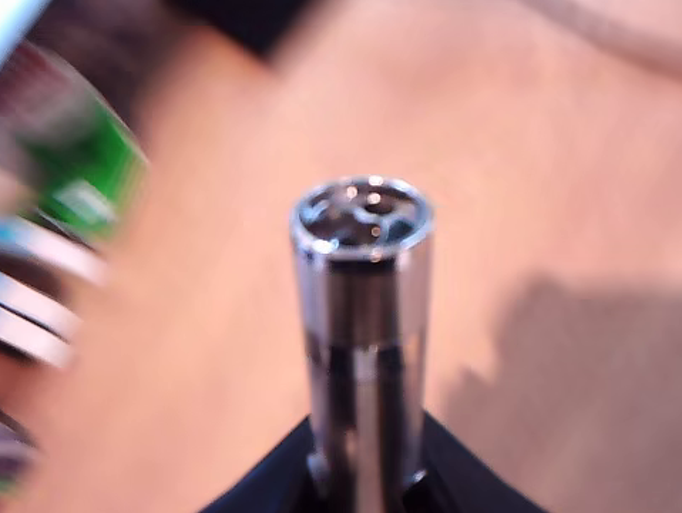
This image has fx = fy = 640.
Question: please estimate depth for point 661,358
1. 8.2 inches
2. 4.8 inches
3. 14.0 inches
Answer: 1.

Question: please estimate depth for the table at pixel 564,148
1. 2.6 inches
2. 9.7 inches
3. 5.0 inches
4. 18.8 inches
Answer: 2.

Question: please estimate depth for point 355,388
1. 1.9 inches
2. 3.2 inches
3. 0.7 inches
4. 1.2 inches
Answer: 2.

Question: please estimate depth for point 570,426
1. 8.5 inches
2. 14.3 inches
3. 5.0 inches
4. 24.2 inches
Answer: 1.

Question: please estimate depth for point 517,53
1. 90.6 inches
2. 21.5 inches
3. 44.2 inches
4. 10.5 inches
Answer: 4.

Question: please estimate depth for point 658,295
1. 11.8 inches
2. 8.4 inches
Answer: 2.

